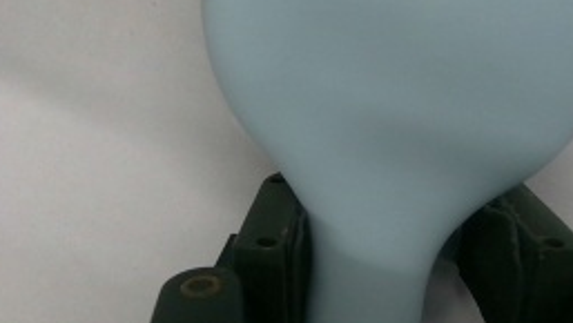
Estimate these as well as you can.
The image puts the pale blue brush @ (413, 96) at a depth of 7.6 centimetres.
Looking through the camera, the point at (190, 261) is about 11.2 centimetres away.
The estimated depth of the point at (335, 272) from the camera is 8.0 centimetres.
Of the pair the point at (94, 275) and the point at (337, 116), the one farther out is the point at (94, 275).
